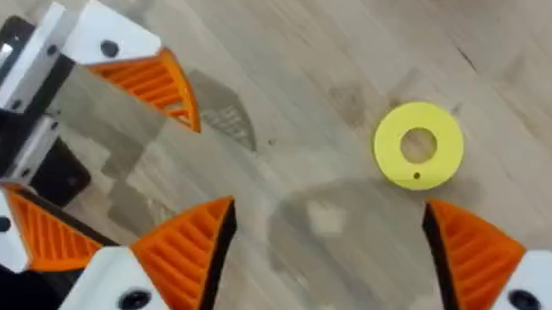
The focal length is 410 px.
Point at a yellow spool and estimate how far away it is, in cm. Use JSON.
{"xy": [417, 145], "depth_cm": 42.8}
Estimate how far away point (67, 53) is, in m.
0.255
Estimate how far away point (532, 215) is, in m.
0.430
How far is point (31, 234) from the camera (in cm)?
26.3
